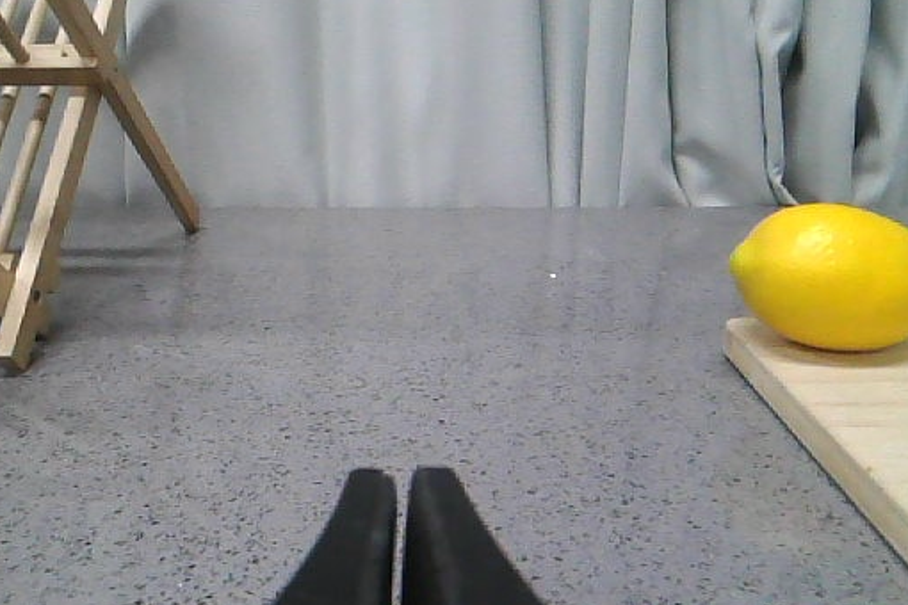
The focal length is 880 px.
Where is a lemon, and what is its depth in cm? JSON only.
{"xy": [839, 274], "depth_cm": 36.6}
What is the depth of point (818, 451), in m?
0.338
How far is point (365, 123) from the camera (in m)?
0.768
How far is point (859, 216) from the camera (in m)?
0.381
